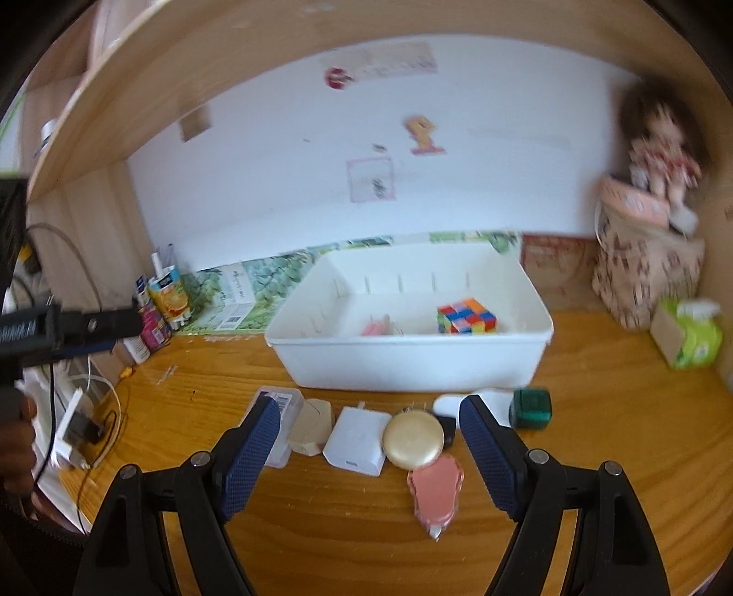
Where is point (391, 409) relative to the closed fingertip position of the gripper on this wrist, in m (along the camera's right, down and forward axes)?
(0.022, 0.058, 0.175)

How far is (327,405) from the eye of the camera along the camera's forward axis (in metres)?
0.290

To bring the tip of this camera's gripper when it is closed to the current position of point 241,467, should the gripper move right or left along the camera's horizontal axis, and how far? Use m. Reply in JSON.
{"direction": "left", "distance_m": 0.042}

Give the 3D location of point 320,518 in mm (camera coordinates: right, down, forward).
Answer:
(-46, 176, 209)

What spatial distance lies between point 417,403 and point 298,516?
0.175m

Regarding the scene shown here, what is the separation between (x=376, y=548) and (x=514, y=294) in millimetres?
352

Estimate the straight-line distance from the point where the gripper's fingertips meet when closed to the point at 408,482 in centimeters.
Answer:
13.7

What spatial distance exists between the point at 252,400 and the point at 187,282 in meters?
0.427

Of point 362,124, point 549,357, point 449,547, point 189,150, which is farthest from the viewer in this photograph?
point 189,150

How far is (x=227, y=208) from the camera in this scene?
455 mm

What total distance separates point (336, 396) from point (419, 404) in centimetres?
9.9

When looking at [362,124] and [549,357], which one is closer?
[549,357]

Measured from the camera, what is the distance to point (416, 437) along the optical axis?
0.226 m

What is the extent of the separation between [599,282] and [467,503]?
437mm

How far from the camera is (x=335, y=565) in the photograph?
0.556 feet

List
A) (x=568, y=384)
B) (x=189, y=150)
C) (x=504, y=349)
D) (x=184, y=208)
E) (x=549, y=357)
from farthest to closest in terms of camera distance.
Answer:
1. (x=184, y=208)
2. (x=189, y=150)
3. (x=549, y=357)
4. (x=568, y=384)
5. (x=504, y=349)

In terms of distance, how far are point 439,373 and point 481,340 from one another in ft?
0.204

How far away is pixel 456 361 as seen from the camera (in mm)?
267

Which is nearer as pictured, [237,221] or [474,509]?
[474,509]

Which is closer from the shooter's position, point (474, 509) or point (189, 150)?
point (474, 509)

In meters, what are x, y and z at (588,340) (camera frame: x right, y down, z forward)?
(0.312, 0.024, 0.320)

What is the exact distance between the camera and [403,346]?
10.51 inches

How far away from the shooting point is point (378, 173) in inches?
15.38

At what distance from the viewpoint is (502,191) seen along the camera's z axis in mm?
370

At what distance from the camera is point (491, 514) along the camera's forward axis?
0.607 ft

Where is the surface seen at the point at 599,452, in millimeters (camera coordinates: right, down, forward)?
(231, 130, 194)

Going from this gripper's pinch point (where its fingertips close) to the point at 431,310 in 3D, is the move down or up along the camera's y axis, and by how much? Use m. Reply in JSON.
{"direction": "up", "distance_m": 0.058}
